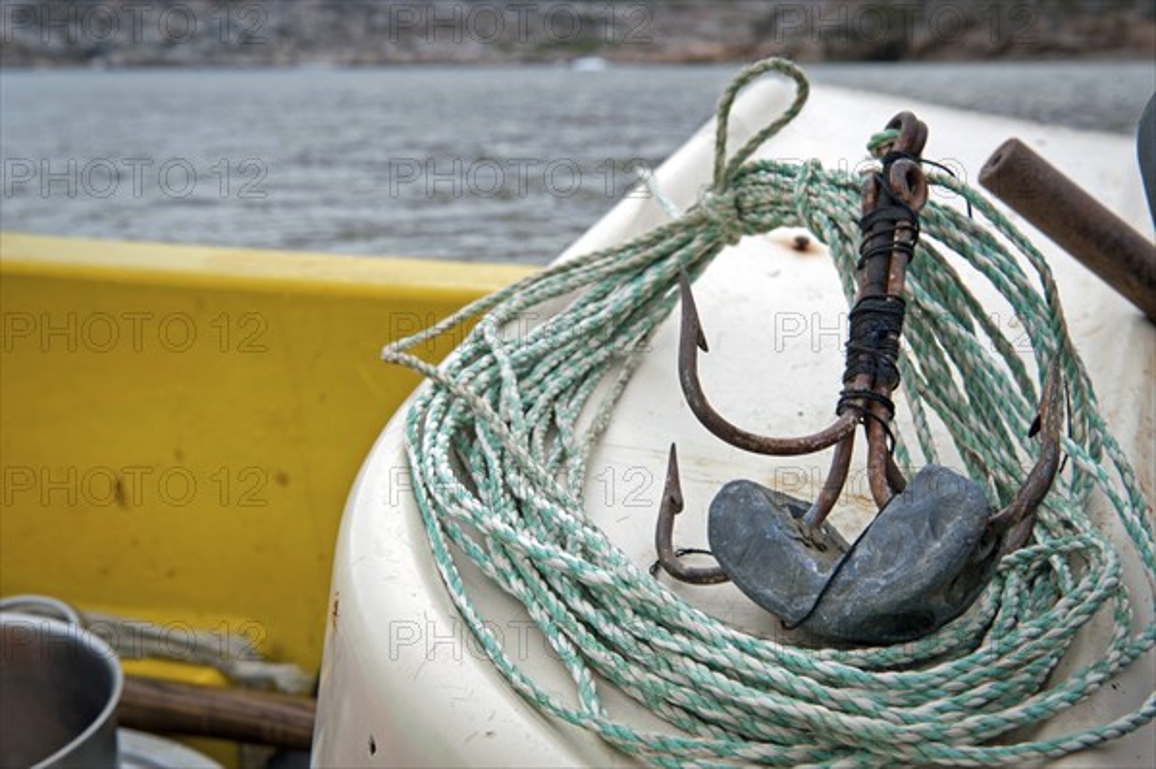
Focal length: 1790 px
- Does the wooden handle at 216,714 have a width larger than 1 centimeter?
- yep
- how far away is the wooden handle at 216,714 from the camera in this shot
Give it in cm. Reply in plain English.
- The wooden handle at 216,714 sits about 105.7 centimeters away.
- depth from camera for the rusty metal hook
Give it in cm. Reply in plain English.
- The rusty metal hook sits about 61.5 centimeters away.
